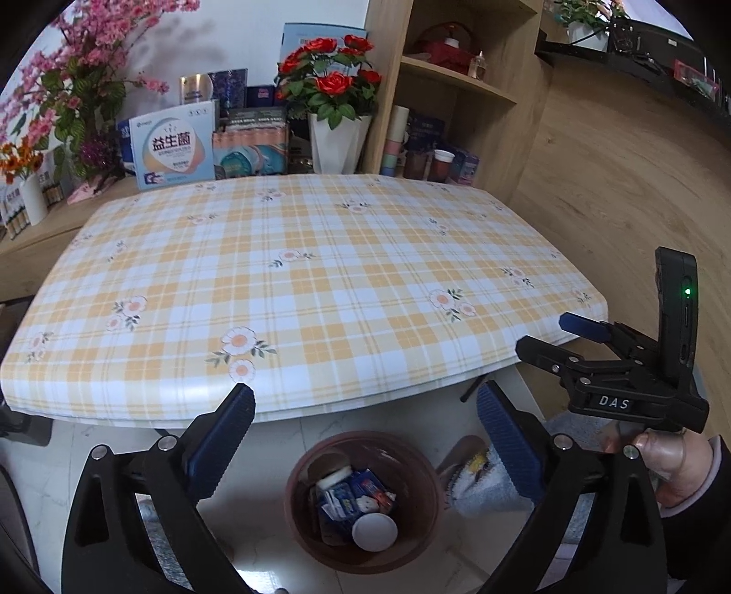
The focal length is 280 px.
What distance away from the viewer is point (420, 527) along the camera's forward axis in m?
0.376

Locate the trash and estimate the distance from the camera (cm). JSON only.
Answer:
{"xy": [352, 498], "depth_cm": 48.4}

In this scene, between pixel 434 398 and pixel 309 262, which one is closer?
pixel 309 262

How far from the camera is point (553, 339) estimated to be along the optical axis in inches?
14.98

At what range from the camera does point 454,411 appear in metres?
0.794

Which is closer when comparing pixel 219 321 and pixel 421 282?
pixel 219 321

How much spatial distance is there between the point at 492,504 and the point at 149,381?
56.1 cm

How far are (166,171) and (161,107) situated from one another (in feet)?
1.218

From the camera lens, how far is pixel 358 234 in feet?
1.552

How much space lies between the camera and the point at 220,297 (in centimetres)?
32.0

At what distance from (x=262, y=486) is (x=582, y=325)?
717 mm

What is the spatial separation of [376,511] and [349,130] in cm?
89.9

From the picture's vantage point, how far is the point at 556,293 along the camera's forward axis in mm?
456

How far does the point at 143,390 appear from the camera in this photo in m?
0.215

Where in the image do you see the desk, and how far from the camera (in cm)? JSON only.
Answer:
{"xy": [320, 274], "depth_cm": 37.9}

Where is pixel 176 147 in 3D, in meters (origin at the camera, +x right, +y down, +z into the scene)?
(-0.518, -0.432, 0.562)

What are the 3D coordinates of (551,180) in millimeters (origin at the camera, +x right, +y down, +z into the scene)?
(606, -398, 693)

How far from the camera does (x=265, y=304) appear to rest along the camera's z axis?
0.325m

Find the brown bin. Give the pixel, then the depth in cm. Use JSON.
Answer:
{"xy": [411, 539], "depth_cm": 35.5}

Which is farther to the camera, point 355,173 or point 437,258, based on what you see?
point 355,173
